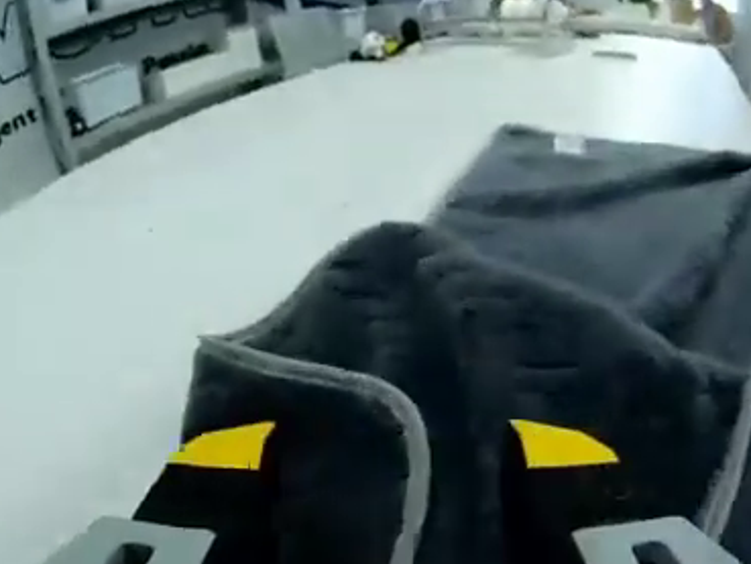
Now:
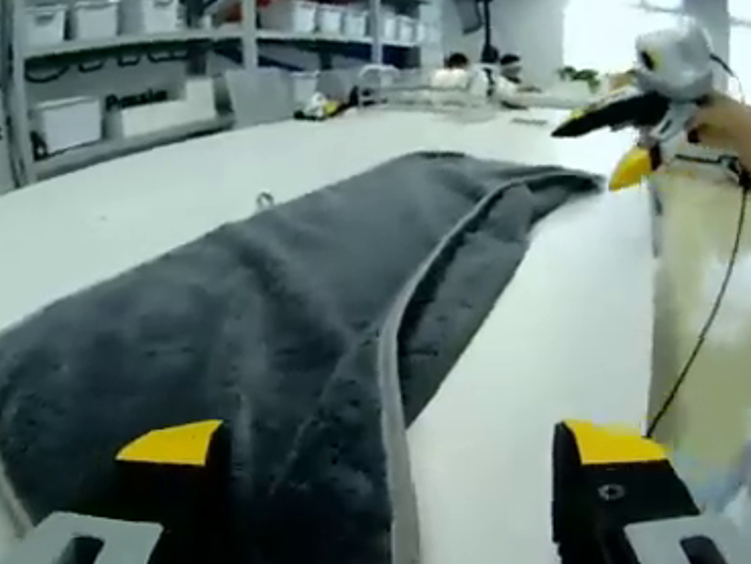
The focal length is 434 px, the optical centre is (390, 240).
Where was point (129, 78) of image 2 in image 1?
[165, 37]
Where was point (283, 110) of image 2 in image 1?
[335, 51]
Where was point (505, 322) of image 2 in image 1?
hidden
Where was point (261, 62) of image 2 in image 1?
[304, 3]
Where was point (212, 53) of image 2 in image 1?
[251, 0]
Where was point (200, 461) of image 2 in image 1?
on the gripper
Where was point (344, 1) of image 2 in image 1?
out of view
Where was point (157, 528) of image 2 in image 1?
on the gripper
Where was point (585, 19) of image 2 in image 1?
out of view
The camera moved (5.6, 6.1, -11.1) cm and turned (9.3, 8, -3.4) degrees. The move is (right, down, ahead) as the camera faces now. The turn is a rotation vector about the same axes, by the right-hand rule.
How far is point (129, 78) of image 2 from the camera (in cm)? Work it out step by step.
Match in image 1: (165, 37)
Lens distortion: too large to triangulate
Depth ≈ 236.9 cm
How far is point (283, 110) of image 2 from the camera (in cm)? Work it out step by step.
Match in image 1: (335, 51)
Lens distortion: too large to triangulate
Depth ≈ 254.3 cm
